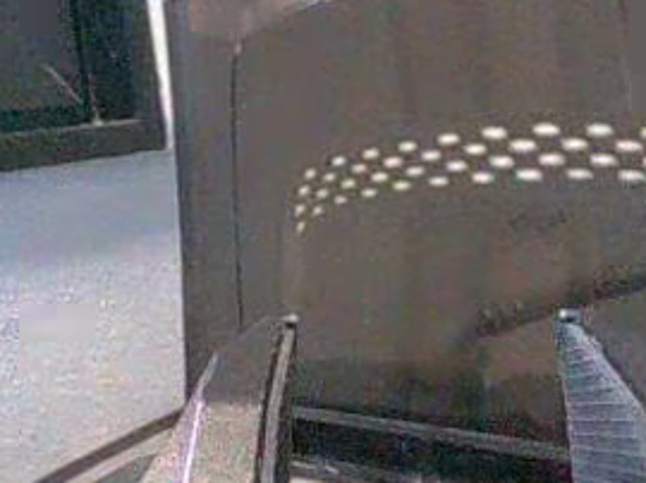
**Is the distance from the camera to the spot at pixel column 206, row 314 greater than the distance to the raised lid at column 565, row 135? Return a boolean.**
true

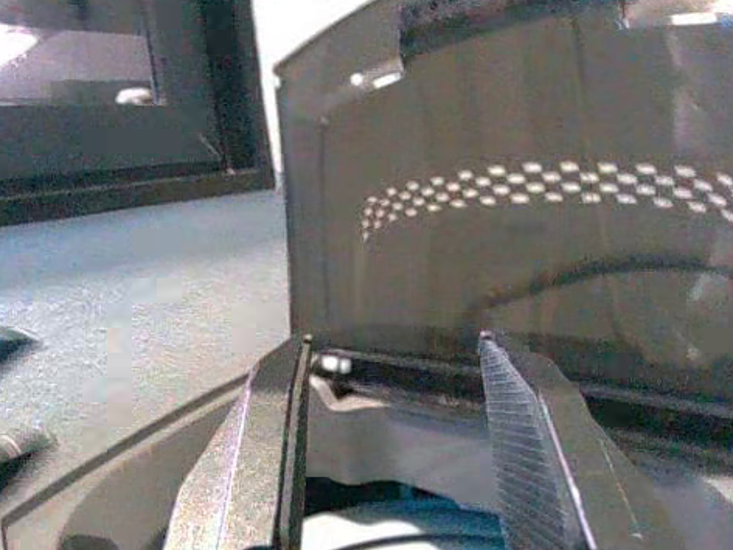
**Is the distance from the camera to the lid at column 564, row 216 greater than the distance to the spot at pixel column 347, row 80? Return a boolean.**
false

